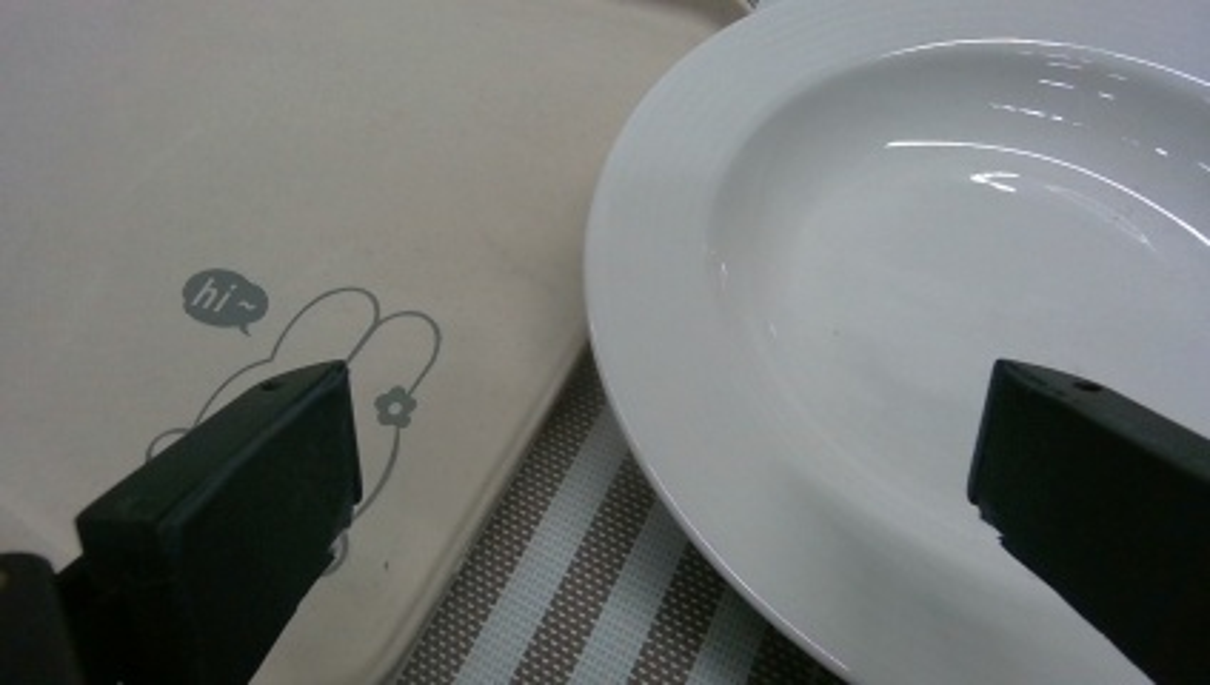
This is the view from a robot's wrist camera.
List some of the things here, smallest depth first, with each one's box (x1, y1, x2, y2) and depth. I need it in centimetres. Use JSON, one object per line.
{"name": "striped placemat", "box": [397, 360, 839, 685], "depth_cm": 14.4}
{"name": "white plate", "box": [588, 0, 1210, 682], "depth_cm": 17.3}
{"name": "beige tray", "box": [0, 0, 722, 682], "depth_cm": 20.9}

